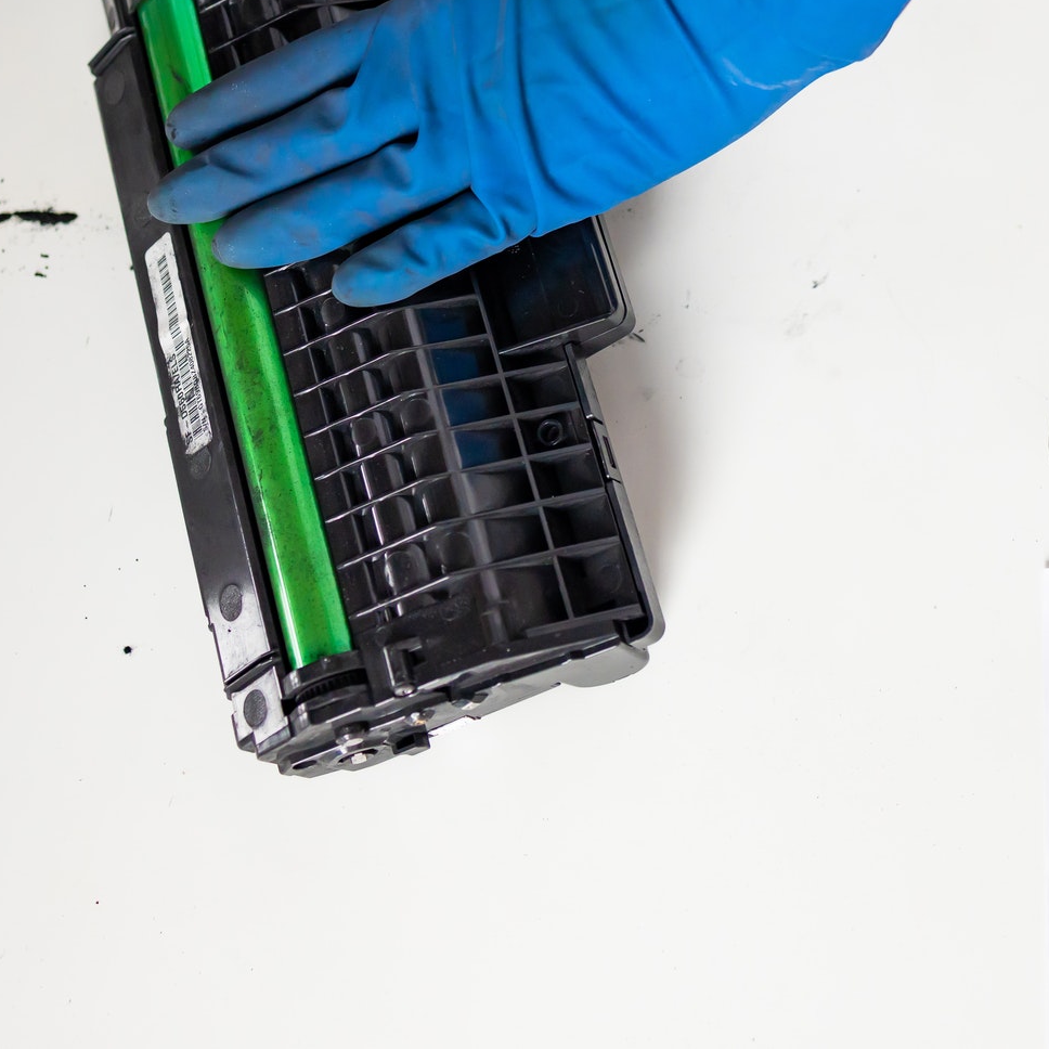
Q: Let me know the length of the barcode label on cartridge at 177,347.
A. 0.03 m B. 0.02 m C. 0.05 m D. 0.07 m
A: D. 0.07 m
Q: With the gripper opened to 0.023 m, will the barcode label on cartridge at 177,347 fit between the fingers?
A. No B. Yes
A: B. Yes
